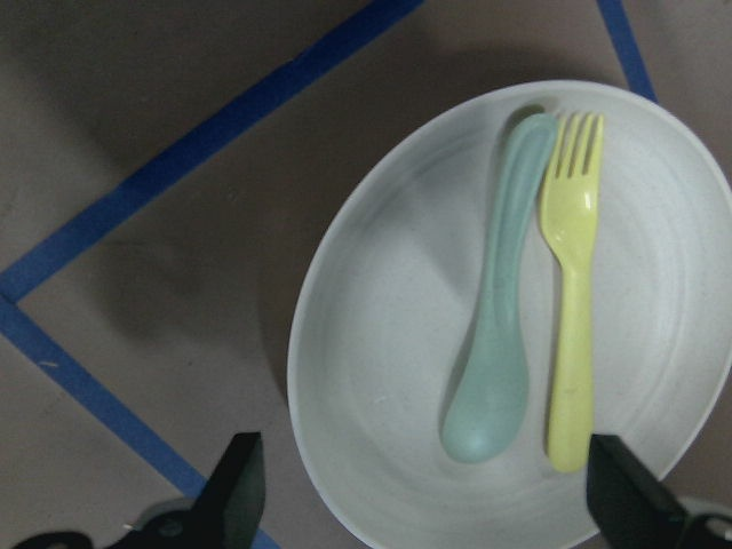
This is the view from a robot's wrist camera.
**Question:** What is the distance between the camera and the surface at [447, 482]?
(1) 9 inches
(2) 12 inches
(3) 17 inches
**Answer:** 1

**Question:** How far is the surface at [390, 355] located from the surface at [679, 172]?
(1) 5 inches
(2) 3 inches
**Answer:** 1

**Question:** Could you estimate how far the surface at [517, 64] is from the camera?
(1) 7 inches
(2) 4 inches
**Answer:** 1

**Question:** Give the depth of the surface at [679, 172] relative to the camera.
(1) 12 inches
(2) 8 inches
**Answer:** 2

**Question:** Could you estimate how far the surface at [673, 95] is from the camera?
(1) 2 inches
(2) 4 inches
(3) 1 inch
(4) 8 inches
**Answer:** 4

**Question:** Order the surface at [390, 355] and the surface at [49, 138] by distance to the camera: which is closest?
(1) the surface at [49, 138]
(2) the surface at [390, 355]
**Answer:** 1

**Question:** Find the distance between the surface at [447, 482] and the surface at [673, 95].
(1) 5 inches
(2) 7 inches
**Answer:** 2

**Question:** What depth does the camera see the surface at [233, 301] at?
(1) 7 inches
(2) 14 inches
**Answer:** 1

